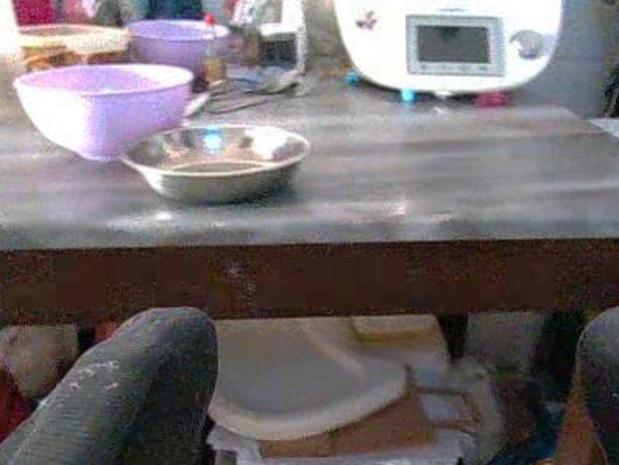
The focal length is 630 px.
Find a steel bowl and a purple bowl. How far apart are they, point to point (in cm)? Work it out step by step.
Steel bowl: pixel (201, 159), depth: about 51.2 cm
Purple bowl: pixel (94, 111), depth: about 49.2 cm
Offset in the image plane: about 8.6 cm
Depth offset = 51.2 - 49.2 = 2.0 cm
Straight-line distance = sqrt(offset in the image plane^2 + depth offset^2) = sqrt(8.6^2 + 2.0^2) = 8.8 cm
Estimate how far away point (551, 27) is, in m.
0.796
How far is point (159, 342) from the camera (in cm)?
8.1
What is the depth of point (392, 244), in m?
0.460
